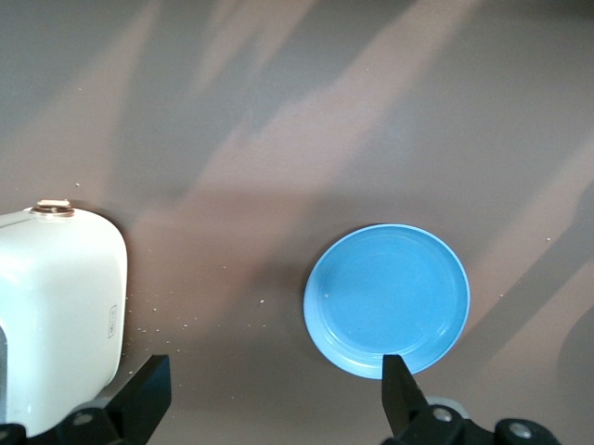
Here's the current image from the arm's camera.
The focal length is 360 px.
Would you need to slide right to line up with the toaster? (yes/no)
No
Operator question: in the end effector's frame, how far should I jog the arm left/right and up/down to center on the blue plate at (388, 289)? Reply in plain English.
It's 12.0 centimetres to the right and 4.2 centimetres down.
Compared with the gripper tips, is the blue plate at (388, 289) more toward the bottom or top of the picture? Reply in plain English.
The blue plate at (388, 289) is closer to the top edge than the gripper tips.
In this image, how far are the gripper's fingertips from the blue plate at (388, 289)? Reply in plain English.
30.9 centimetres, roughly.
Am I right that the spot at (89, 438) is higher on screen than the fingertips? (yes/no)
No.
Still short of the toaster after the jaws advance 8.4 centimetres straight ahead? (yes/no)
Yes
